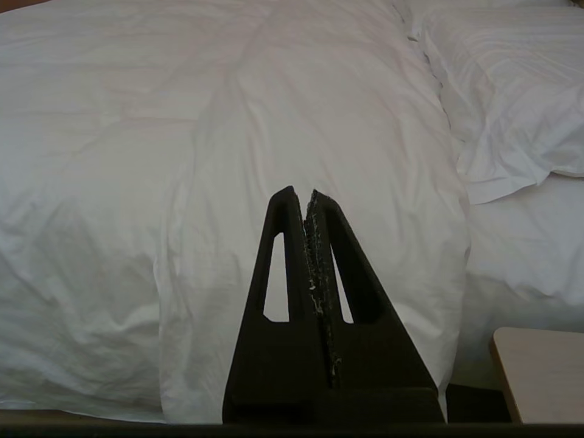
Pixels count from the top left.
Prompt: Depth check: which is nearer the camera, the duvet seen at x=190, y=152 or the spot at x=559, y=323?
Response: The spot at x=559, y=323

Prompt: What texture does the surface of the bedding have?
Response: Wrinkled and creased

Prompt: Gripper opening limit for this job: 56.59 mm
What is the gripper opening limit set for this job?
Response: 56.59 mm

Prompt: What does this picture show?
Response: A black two-fingered gripper is held in front of a bed with white bedding.

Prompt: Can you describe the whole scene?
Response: A bed covered in rumpled white bedding fills most of the view, with a white pillow at the upper right. A black gripper with its two fingers together points toward the bed from the bottom of the frame. The corner of a pale, wood-coloured surface shows at the lower right.

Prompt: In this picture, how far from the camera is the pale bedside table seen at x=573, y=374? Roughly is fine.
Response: 41 cm

